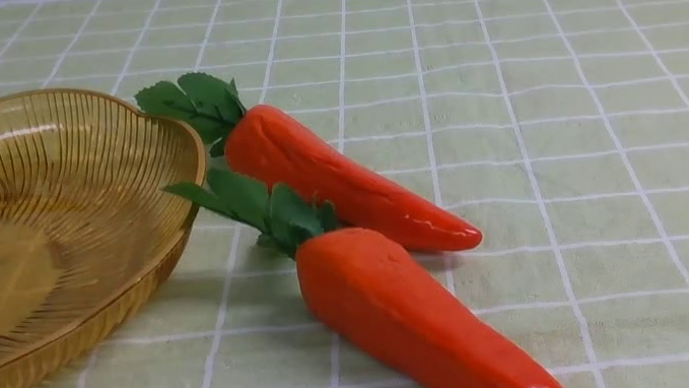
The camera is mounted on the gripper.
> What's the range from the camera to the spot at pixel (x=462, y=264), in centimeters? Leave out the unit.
40.0
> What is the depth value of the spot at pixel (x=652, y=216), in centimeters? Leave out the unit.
41.6
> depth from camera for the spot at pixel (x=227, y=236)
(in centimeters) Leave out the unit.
44.1
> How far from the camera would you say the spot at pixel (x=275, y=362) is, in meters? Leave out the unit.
0.357
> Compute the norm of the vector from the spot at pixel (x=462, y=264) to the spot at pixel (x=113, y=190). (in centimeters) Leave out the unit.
18.3
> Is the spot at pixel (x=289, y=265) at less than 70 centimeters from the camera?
Yep
